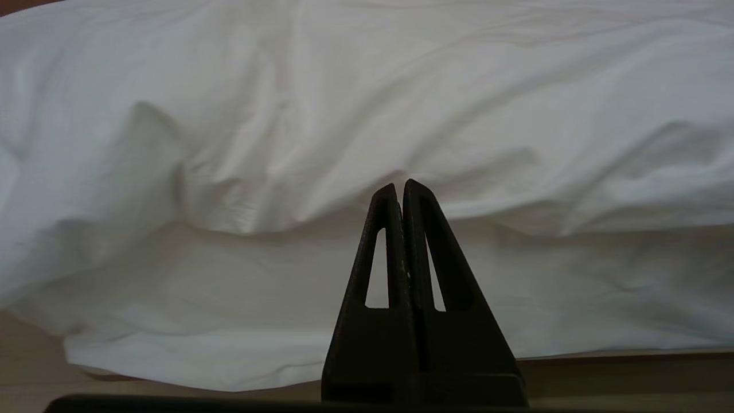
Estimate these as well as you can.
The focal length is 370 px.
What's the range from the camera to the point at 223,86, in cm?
28.6 centimeters.
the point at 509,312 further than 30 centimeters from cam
Yes.
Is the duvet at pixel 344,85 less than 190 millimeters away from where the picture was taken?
No.
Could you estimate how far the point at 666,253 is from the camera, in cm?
37.9 centimeters.
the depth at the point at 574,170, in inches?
10.8 inches.
